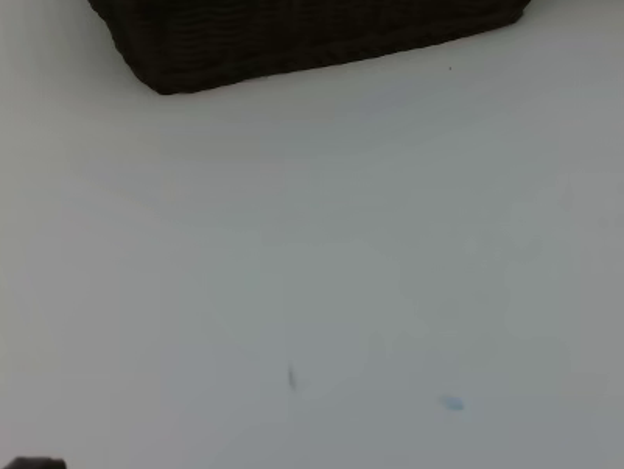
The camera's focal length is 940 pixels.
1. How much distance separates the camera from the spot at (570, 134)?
48.2 cm
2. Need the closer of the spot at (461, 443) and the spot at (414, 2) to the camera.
The spot at (461, 443)
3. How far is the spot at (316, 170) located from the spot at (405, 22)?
10.0 cm
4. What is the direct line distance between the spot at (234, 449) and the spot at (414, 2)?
25.1 cm
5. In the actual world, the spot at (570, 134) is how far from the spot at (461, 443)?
19.1 cm
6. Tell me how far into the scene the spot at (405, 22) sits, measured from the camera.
50.2 cm
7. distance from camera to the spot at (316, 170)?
46.7 cm
